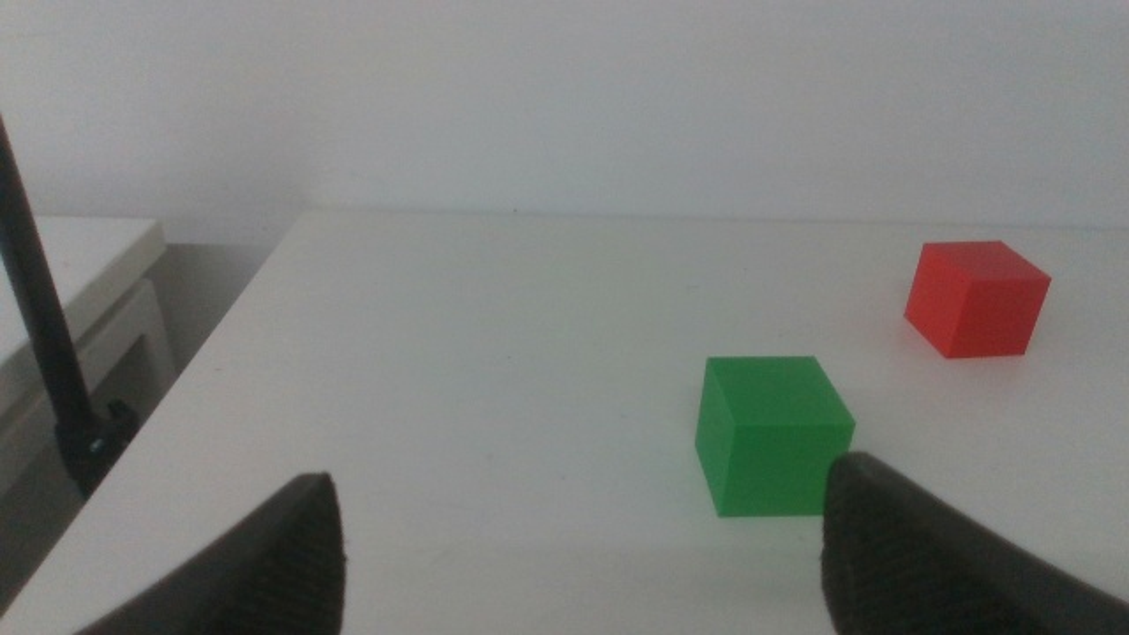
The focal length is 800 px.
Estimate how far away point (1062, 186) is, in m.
0.632
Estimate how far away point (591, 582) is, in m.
0.328
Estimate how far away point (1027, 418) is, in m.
0.428
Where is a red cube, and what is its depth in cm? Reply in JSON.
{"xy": [976, 295], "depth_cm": 46.0}
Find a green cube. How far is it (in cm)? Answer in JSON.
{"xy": [773, 433], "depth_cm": 33.4}
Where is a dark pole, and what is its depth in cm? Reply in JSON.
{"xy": [43, 318], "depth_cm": 41.7}
